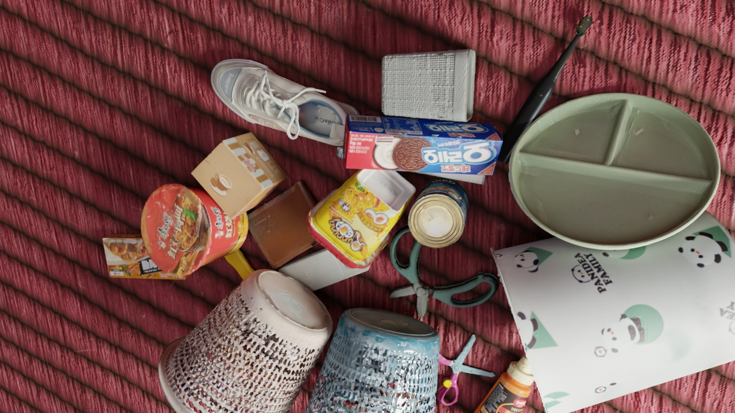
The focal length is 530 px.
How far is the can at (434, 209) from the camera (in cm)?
73.2
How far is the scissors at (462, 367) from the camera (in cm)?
84.4
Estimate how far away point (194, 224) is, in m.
0.77
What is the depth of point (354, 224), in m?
0.69
